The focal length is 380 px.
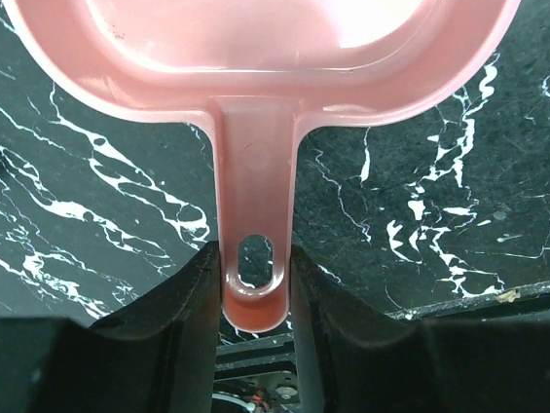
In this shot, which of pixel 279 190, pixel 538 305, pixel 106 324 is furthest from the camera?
pixel 538 305

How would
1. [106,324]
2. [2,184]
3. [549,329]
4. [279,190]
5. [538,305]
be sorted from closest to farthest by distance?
[549,329] < [106,324] < [279,190] < [2,184] < [538,305]

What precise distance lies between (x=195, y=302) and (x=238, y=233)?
4.8 cm

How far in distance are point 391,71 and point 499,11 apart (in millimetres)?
38

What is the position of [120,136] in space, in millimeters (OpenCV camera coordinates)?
(-77, -35, 186)

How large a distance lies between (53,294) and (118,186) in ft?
0.508

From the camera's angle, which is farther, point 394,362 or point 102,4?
point 102,4

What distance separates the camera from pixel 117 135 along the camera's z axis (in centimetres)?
18.6

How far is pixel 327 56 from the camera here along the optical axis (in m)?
0.139

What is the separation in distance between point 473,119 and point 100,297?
0.280 meters

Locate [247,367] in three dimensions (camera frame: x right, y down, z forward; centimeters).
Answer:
(-2.6, 15.2, 35.7)

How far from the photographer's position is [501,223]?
0.198 meters

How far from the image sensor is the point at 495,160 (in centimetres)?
17.3

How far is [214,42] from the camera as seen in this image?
13.8 centimetres

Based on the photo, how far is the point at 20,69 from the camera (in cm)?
16.6

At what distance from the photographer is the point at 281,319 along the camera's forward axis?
0.465 feet

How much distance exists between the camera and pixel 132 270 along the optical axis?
0.866ft

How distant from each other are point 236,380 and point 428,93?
33.0 cm

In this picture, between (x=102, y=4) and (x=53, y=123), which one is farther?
(x=53, y=123)

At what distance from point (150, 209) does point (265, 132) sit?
12.3cm

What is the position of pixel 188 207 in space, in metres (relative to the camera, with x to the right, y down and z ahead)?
(-0.049, 0.001, 0.215)

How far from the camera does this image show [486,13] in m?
0.107

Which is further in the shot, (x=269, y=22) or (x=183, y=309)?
(x=269, y=22)
